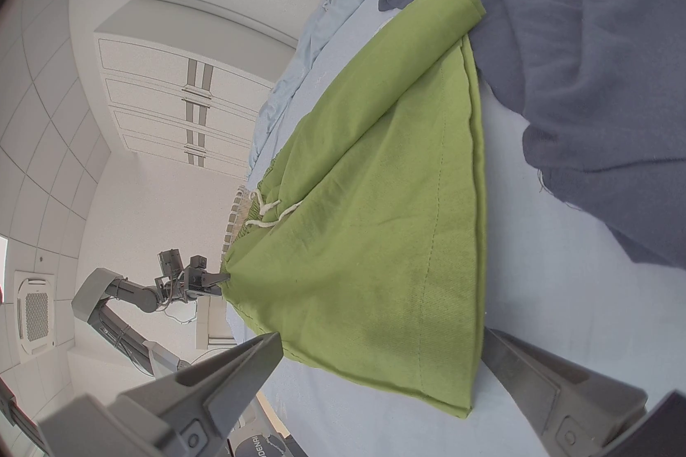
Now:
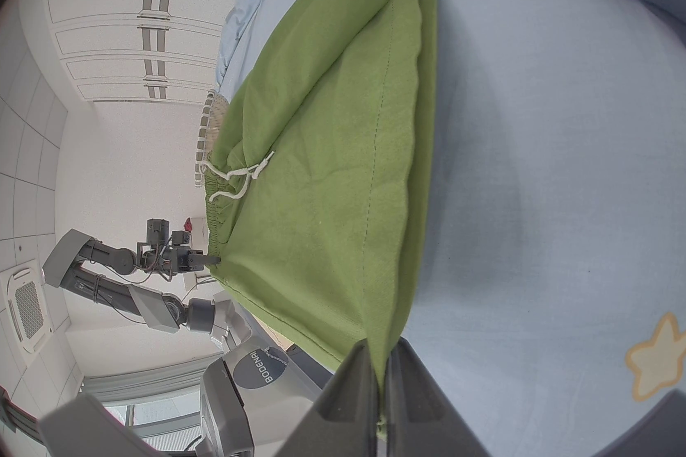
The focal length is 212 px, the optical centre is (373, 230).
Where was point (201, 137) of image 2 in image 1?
[228, 232]
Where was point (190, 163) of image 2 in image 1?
[219, 229]
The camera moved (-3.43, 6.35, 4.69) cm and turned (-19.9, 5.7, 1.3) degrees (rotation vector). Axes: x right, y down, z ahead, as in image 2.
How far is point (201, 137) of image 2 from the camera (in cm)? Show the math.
In image 1: (228, 232)
Lens distortion: too large to triangulate
Depth by eye ≈ 36.8 cm
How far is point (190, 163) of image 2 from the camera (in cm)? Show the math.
In image 1: (219, 229)
Lens distortion: too large to triangulate
Depth by eye ≈ 200.6 cm
